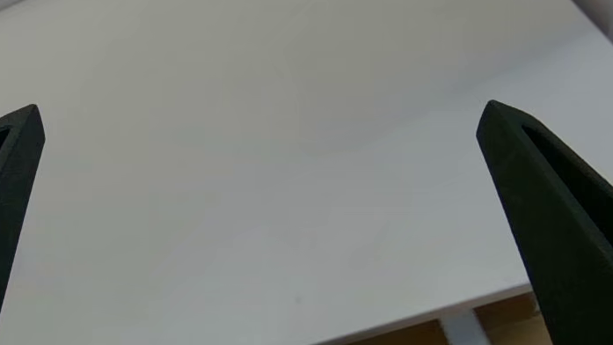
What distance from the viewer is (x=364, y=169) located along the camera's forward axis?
0.48 metres

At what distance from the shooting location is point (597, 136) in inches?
17.92

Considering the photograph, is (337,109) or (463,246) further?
(337,109)

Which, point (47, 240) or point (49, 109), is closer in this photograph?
point (47, 240)

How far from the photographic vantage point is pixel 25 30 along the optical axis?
0.71m

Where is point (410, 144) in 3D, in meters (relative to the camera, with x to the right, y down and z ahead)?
(0.082, -0.023, 0.487)

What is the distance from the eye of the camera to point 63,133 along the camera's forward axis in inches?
22.78

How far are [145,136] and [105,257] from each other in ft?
0.43

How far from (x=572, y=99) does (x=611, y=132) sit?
0.04m

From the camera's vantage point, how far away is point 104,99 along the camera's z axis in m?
0.59

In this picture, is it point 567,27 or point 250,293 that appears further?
point 567,27

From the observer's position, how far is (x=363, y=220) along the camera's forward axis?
17.91 inches

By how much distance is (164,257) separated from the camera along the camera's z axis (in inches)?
18.48

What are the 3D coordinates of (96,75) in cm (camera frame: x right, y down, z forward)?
(-24.2, -11.2, 62.2)

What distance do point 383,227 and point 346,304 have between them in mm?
66

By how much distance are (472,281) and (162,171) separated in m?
0.28

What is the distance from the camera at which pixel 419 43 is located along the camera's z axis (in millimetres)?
548

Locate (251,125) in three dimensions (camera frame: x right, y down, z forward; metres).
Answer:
(-0.054, -0.044, 0.532)

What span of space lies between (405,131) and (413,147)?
0.060ft

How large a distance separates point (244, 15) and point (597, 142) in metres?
0.36

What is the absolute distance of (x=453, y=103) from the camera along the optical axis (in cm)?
50.0
